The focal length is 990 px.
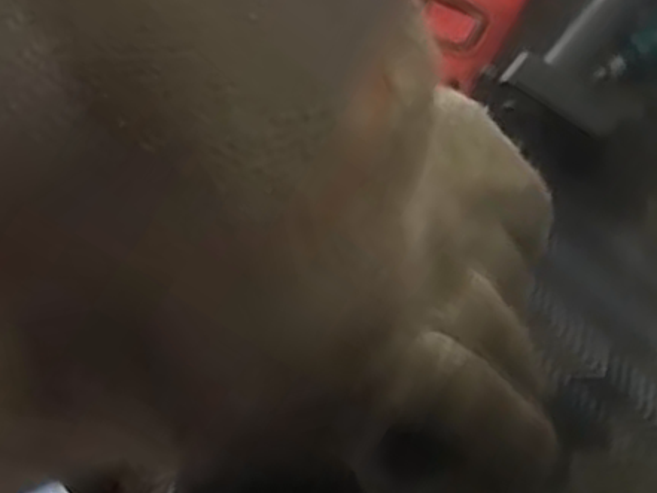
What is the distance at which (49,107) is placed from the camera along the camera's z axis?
0.110 m

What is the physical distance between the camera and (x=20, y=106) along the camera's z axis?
0.362 ft

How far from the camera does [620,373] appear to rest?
41.4 cm

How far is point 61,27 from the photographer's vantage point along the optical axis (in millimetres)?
112

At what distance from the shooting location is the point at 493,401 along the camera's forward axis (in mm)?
264
